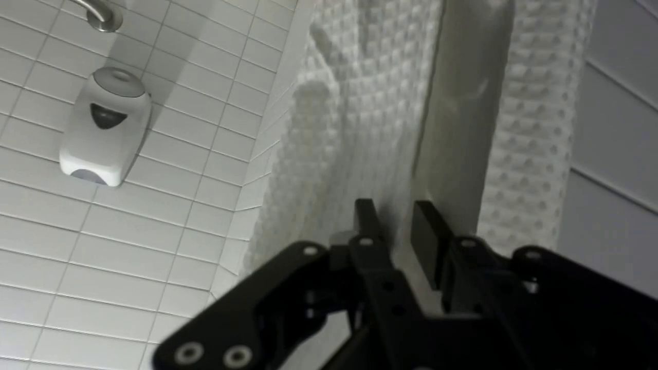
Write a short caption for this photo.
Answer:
Robot gripper at a white textured cloth in a tiled room
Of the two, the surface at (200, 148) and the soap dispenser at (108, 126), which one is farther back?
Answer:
surface at (200, 148)
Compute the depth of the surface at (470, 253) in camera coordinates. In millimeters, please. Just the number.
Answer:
121
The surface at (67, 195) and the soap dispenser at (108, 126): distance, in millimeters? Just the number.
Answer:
208
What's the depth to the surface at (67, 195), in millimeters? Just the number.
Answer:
944
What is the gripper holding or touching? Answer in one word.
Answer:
Towel
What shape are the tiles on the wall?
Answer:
The wall tiles are rectangular.
